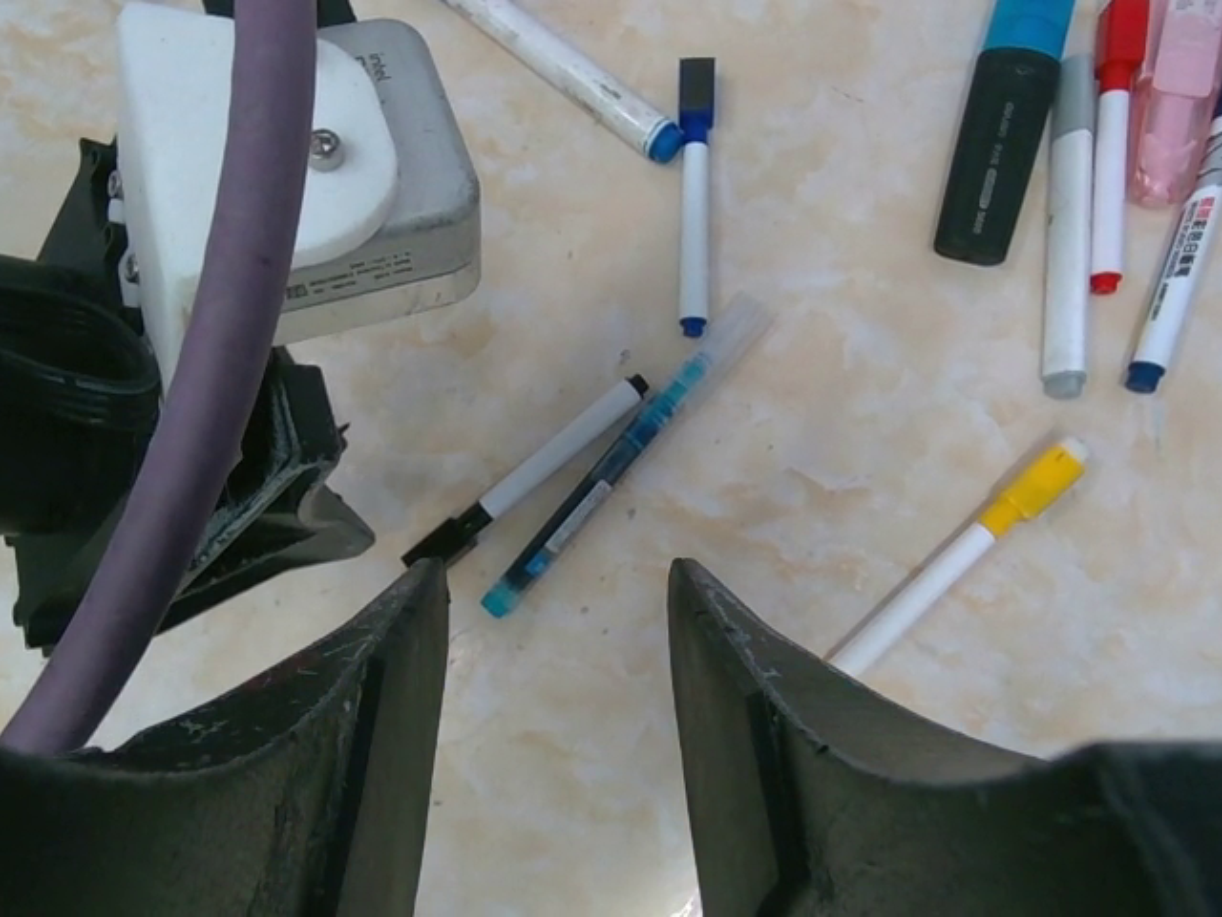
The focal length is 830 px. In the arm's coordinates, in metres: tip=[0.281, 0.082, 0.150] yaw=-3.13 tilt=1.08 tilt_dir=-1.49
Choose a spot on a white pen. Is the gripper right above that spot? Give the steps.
White pen: at (1072, 109)
Where the gripper would land: (610, 607)
Gap right in the picture ~ 0.162 m
Gap up in the picture ~ 0.169 m
Picture right, in the arm's axes = (cos(yaw), sin(yaw)) = (cos(-3.13), sin(-3.13)) = (-1.000, -0.012)
Picture up, in the arm's axes = (-sin(yaw), cos(yaw)) = (0.012, -1.000)
Move = gap right * picture right + gap up * picture up = 0.162 * (-1.000, -0.012) + 0.169 * (0.012, -1.000) = (-0.160, -0.171) m
Goal = tip + move = (0.281, 0.082) + (-0.160, -0.171) = (0.121, -0.089) m
Length of the move = sqrt((-0.160)**2 + (-0.171)**2) = 0.234 m
Lined up (within 0.02 m)? 0.234 >= 0.02, so no
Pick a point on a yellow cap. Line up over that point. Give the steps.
Yellow cap: at (1054, 469)
Where the gripper would land: (610, 607)
Gap right in the picture ~ 0.144 m
Gap up in the picture ~ 0.043 m
Picture right, in the arm's axes = (cos(yaw), sin(yaw)) = (cos(-3.13), sin(-3.13)) = (-1.000, -0.012)
Picture up, in the arm's axes = (-sin(yaw), cos(yaw)) = (0.012, -1.000)
Move = gap right * picture right + gap up * picture up = 0.144 * (-1.000, -0.012) + 0.043 * (0.012, -1.000) = (-0.143, -0.045) m
Goal = tip + move = (0.281, 0.082) + (-0.143, -0.045) = (0.138, 0.037) m
Length of the move = sqrt((-0.143)**2 + (-0.045)**2) = 0.150 m
Lined up to begin with (within 0.02 m)? 0.150 >= 0.02, so no
